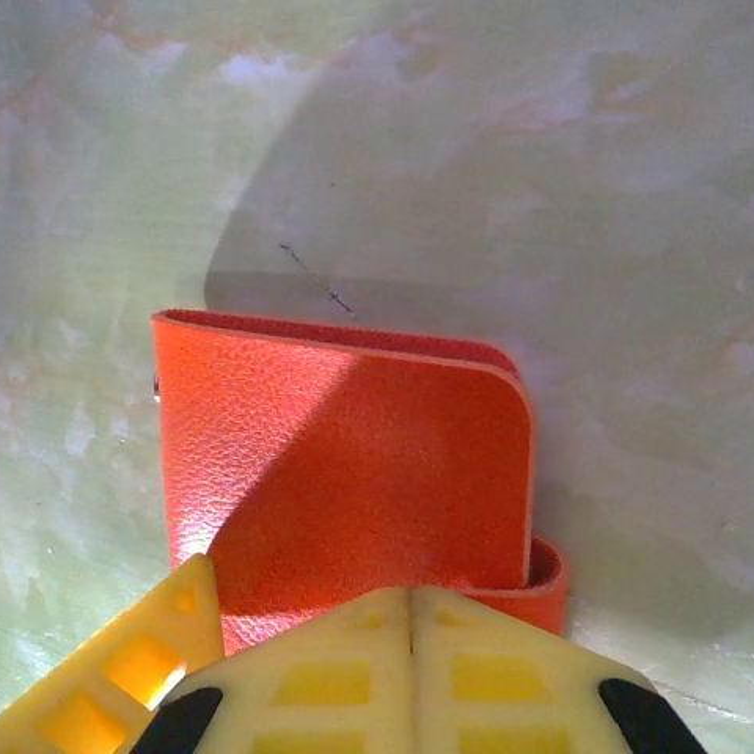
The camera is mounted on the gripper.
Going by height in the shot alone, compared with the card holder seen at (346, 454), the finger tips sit lower.
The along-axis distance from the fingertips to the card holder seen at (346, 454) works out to 0.014 meters.
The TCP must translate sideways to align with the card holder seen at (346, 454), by 0.010 meters to the left.
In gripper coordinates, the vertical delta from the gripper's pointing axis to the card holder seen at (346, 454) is 0.020 meters up.
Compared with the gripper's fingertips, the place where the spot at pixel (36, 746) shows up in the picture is lower.
